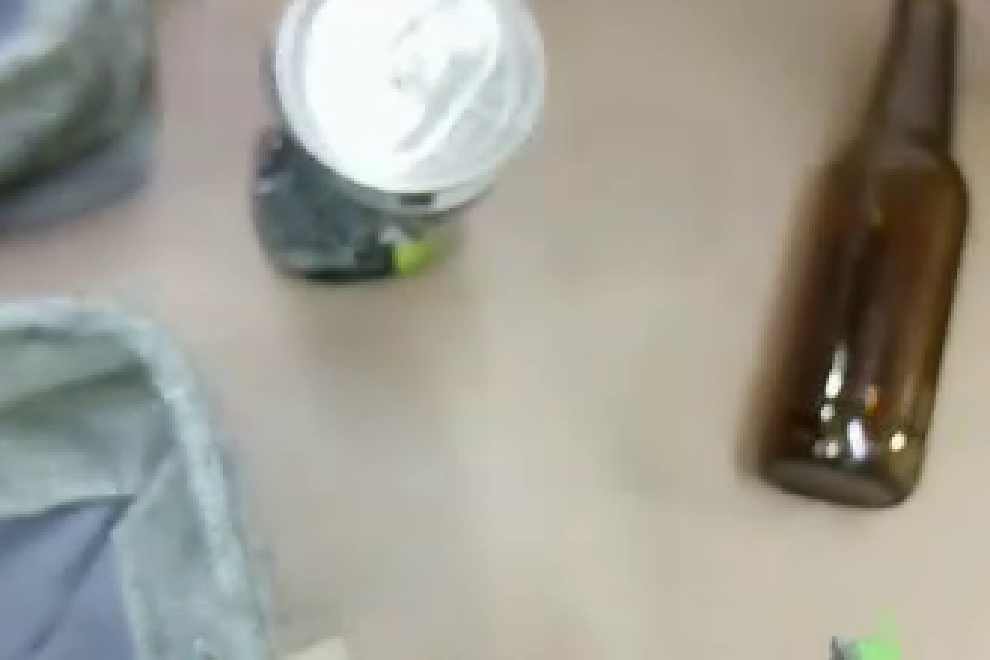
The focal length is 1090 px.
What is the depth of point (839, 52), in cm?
39.3
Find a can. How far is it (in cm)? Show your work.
Pixel: (408, 52)
Opposite edges: (273, 96), (529, 132)
Apparent size = √((529 - 273)² + (132 - 96)²) = 259 px
True size ≈ 5.3 cm
Distance = focal length × true size / apparent size = 1090 × 5.3 / 259 = 22.3 cm
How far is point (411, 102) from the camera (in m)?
0.21
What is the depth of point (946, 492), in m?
0.37
